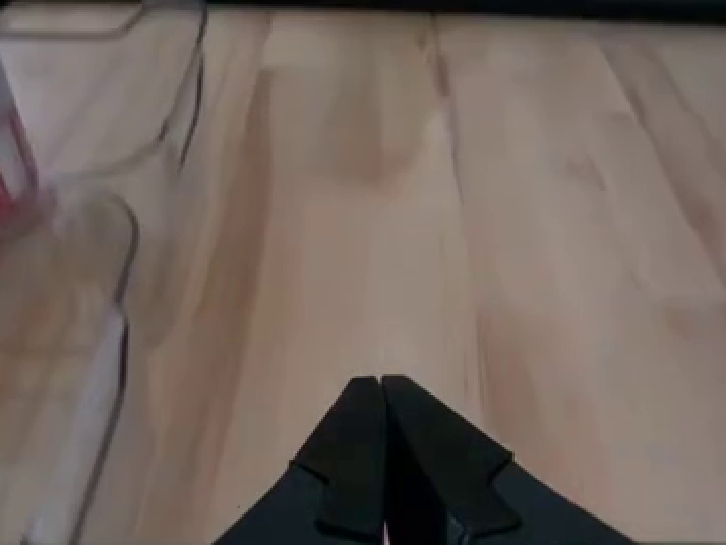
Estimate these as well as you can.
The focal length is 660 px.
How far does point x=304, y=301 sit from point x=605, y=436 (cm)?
15.2
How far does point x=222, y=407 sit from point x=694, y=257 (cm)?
27.2
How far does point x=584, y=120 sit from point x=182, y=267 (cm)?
30.8
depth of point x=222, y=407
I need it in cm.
28.4
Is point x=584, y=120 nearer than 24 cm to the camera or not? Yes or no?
no
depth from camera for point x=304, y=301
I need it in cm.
33.5
